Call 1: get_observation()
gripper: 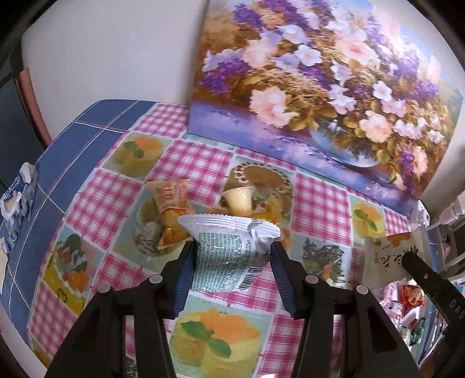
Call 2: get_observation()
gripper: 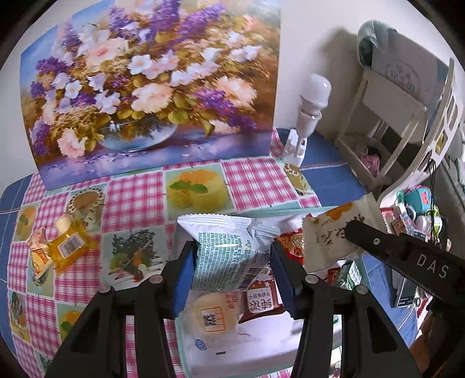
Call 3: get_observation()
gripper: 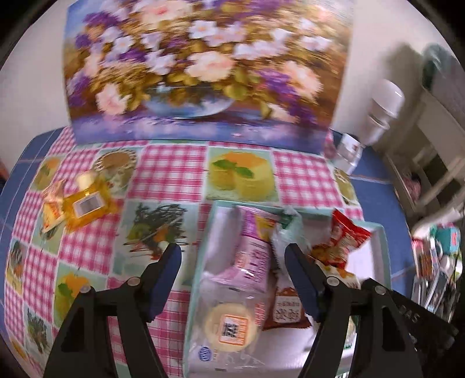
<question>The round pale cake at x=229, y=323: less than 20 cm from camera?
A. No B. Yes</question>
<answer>B</answer>
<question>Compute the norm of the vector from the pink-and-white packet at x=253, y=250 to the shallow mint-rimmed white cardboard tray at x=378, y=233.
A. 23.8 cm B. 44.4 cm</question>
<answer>A</answer>
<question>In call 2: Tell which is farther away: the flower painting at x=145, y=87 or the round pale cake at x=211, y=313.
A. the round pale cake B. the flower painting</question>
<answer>B</answer>
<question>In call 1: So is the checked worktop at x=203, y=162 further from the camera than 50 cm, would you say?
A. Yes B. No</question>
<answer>B</answer>
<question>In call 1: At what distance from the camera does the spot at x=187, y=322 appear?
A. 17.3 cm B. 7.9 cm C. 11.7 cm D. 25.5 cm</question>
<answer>A</answer>
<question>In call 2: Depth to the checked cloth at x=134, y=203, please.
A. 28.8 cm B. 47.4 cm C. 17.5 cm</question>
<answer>A</answer>
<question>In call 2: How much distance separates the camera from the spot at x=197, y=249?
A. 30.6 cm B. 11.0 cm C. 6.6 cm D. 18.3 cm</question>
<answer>B</answer>
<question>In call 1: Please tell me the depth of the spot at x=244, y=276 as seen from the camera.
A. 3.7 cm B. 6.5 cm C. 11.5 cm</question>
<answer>C</answer>
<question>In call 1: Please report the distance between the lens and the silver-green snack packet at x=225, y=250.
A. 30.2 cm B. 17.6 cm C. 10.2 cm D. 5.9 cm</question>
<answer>C</answer>
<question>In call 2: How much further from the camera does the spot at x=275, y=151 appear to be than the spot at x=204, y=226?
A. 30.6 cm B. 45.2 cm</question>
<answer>A</answer>
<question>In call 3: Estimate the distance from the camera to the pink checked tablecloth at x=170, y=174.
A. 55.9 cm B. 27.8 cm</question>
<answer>B</answer>
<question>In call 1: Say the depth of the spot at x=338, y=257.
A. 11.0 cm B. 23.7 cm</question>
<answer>B</answer>
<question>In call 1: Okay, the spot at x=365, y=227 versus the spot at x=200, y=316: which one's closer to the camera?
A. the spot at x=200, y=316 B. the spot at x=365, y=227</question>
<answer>A</answer>
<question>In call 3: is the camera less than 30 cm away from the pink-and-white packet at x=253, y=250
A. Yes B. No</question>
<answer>A</answer>
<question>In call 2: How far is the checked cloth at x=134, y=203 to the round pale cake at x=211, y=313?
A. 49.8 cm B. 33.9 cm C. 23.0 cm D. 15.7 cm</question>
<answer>C</answer>
